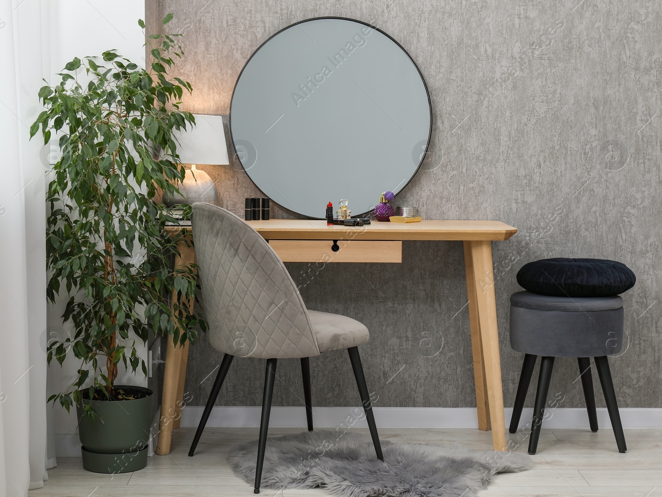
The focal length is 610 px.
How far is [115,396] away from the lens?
81.8 inches

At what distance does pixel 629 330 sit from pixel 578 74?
1083 millimetres

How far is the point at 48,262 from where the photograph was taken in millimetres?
1917

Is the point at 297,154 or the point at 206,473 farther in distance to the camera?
the point at 297,154

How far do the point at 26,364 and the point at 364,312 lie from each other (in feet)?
4.28

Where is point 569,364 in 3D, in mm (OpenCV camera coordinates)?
(1005, 489, 2549)

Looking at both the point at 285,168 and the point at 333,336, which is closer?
the point at 333,336

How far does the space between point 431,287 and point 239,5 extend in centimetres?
141

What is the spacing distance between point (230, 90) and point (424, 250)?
1.04 meters

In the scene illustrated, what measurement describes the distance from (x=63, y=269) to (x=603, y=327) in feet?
5.97

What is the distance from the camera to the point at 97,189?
6.25 feet

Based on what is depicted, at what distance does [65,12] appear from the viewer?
208cm

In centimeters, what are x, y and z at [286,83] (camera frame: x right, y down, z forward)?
(-18, -67, 248)

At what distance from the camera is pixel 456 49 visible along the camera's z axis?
8.16 feet

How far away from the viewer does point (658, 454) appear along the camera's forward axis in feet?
7.32

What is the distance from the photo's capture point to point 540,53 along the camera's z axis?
2.48m

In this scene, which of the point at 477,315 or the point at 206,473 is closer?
the point at 206,473

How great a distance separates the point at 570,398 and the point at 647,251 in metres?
0.69

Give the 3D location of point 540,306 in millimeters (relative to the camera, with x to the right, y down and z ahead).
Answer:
(752, 207, 2171)

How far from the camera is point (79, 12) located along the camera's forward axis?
6.87 ft

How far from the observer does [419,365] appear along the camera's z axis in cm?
255
